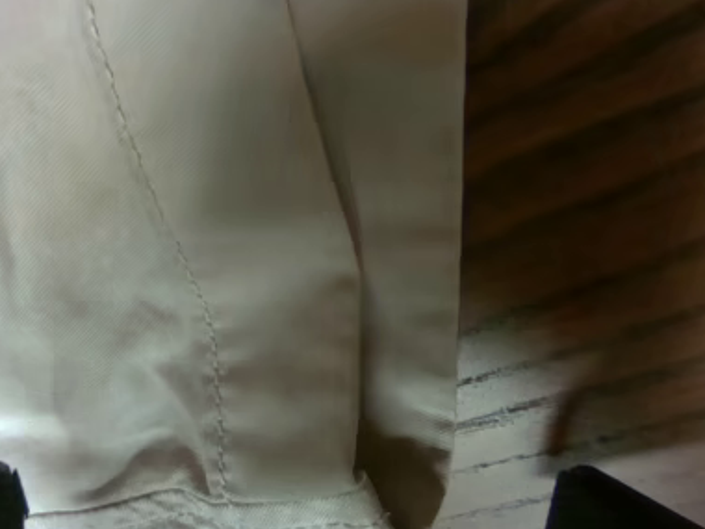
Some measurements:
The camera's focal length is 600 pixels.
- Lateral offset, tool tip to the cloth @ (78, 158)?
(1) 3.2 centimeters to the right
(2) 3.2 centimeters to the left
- 2
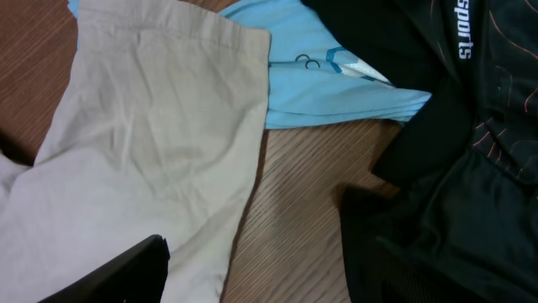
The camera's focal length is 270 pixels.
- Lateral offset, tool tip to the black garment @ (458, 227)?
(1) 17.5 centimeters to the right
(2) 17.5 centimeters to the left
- 1
